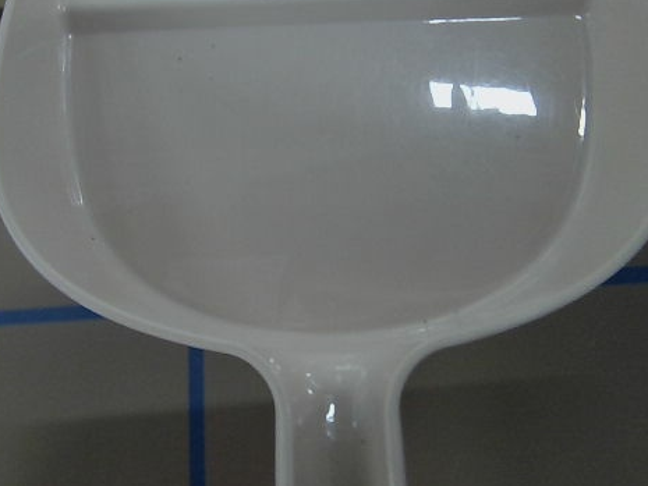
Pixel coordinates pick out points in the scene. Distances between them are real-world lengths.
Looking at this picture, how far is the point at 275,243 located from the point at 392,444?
0.273ft

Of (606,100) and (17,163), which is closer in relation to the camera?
(17,163)

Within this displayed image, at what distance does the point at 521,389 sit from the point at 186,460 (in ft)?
0.677

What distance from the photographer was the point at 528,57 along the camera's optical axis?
0.237 m

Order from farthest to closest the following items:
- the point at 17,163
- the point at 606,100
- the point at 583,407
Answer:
the point at 583,407 → the point at 606,100 → the point at 17,163

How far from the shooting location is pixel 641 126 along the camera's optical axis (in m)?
0.211

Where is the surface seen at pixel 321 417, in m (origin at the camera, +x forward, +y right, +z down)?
(0.164, -0.001, 0.043)

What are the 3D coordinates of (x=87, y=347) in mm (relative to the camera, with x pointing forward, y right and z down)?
(416, -153, 68)

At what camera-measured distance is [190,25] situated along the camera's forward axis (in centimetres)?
23.8

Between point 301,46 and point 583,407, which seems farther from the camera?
point 583,407

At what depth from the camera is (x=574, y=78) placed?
0.236 metres

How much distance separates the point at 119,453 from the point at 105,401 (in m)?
0.033

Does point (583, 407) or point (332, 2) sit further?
point (583, 407)

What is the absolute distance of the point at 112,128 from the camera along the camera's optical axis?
0.231 meters

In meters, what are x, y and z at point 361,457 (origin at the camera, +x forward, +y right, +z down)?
(0.161, 0.009, 0.053)

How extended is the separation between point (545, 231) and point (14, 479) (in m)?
0.366

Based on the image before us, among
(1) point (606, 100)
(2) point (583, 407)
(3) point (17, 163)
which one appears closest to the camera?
(3) point (17, 163)

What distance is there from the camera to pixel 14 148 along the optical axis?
0.205 meters

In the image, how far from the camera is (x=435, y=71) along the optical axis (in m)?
0.236

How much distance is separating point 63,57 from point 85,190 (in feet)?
0.180

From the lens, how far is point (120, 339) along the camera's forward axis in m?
0.412

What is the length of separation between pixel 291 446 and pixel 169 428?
0.264m

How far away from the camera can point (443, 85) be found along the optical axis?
0.772 feet
